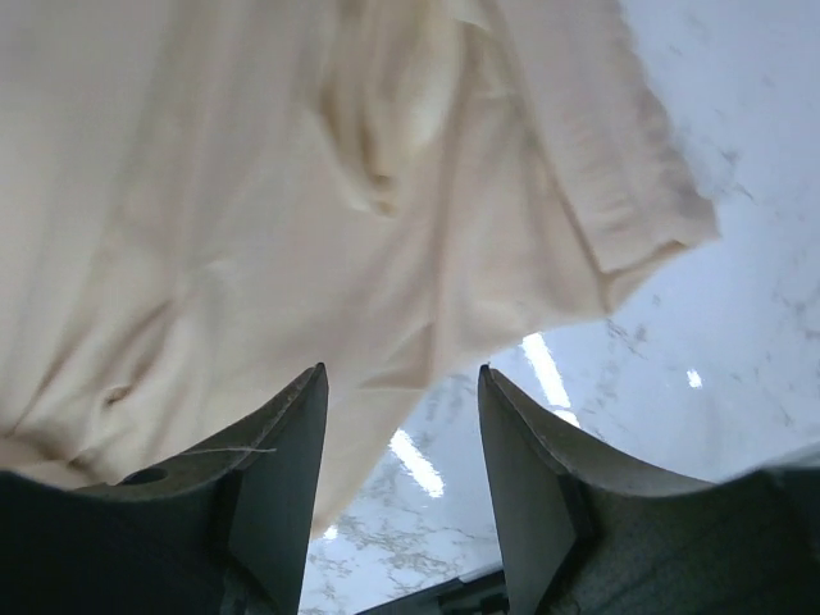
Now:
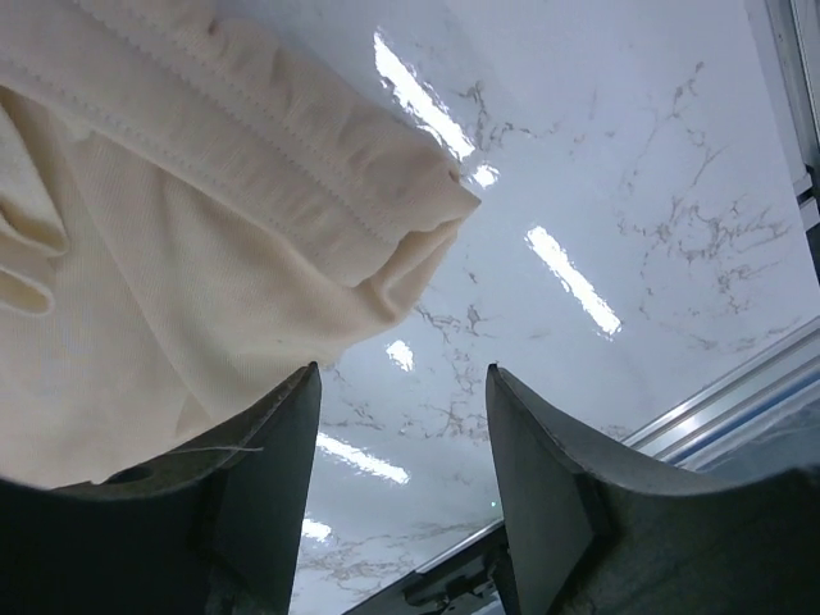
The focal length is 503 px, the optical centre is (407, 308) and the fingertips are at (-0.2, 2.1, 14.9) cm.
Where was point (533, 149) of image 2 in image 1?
[748, 211]
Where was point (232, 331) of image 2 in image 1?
[489, 282]
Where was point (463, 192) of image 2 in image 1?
[710, 224]
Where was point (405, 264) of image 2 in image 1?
[640, 268]
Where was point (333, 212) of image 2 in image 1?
[629, 209]
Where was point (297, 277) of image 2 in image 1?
[556, 254]
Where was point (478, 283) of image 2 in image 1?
[658, 307]
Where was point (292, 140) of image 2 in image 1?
[626, 147]
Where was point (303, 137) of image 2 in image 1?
[638, 148]
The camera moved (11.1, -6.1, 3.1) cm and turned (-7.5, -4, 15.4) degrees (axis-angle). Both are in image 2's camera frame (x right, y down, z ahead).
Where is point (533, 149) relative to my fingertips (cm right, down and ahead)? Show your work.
Match in image 1: (748, 211)
Lens distortion: small
Corrected for the turn = (748, 211) rotated by (7.5, 4, -15.4) degrees = (768, 32)
Shift in x = 768 - 533 = 235 px
Pixels from centre = 768 - 407 = 361 px
Depth = (focal length · move right - pixels from centre · move ahead) / shift = (503 · 11.1 - 361 · 3.1) / 235 = (5583.3 - 1119.1) / 235 = 4464.2 / 235 = 19.0 cm
Right of the camera = (x - centre x) · depth / focal length = (533 - 407) · 19.0 / 503 = 4.8 cm
Down from the camera = (y - centre y) · depth / focal length = (149 - 308) · 19.0 / 503 = -6.0 cm
From the fingertips = (right, down, depth) - fingertips = (4.8, -6.0, 19.0) - (-0.2, 2.1, 14.9) = (5.0, -8.1, 4.1) cm
If I closed now, would that point be between the fingertips? no
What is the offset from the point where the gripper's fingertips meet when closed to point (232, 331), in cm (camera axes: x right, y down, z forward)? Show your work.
Match in image 1: (489, 282)
Lens distortion: small
Corrected for the turn = (489, 282) rotated by (7.5, 4, -15.4) degrees = (508, 189)
Shift in x = 508 - 232 = 276 px
Pixels from centre = 508 - 407 = 101 px
Depth = (focal length · move right - pixels from centre · move ahead) / shift = (503 · 11.1 - 101 · 3.1) / 276 = (5583.3 - 313.1) / 276 = 5270.2 / 276 = 19.1 cm
Right of the camera = (x - centre x) · depth / focal length = (232 - 407) · 19.1 / 503 = -6.6 cm
Down from the camera = (y - centre y) · depth / focal length = (331 - 308) · 19.1 / 503 = 0.9 cm
From the fingertips = (right, down, depth) - fingertips = (-6.6, 0.9, 19.1) - (-0.2, 2.1, 14.9) = (-6.4, -1.2, 4.2) cm
If I closed now, would that point be between the fingertips? no
